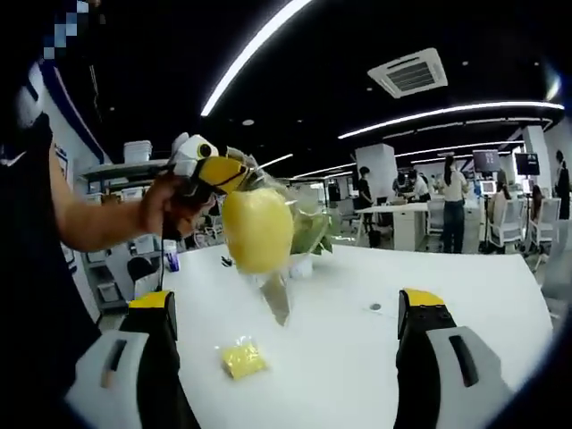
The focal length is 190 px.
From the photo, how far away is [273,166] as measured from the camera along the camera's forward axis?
5793 millimetres

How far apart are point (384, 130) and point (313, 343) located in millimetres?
4868

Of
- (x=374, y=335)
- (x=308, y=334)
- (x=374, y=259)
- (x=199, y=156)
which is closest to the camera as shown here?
(x=199, y=156)

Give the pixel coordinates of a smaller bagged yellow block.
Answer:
[242,358]

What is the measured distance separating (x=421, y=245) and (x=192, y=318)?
3397mm

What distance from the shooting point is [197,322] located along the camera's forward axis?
0.525m

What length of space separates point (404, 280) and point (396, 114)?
3.468 metres

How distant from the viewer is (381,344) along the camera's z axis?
1.099 ft

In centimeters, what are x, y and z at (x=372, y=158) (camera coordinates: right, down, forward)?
(241.9, -149.9, 484.9)

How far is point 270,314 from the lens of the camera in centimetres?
57.7

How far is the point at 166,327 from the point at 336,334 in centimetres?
49.5

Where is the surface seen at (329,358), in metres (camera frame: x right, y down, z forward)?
(0.099, 0.347, 0.334)

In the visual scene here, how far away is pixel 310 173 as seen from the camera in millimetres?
5985

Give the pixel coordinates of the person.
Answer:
[27,268]

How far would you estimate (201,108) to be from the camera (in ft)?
7.971

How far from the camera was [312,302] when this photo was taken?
62.3cm

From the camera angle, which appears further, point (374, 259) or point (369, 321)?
point (374, 259)

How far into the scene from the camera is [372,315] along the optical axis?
46.5 cm

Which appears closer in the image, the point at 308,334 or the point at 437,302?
the point at 437,302
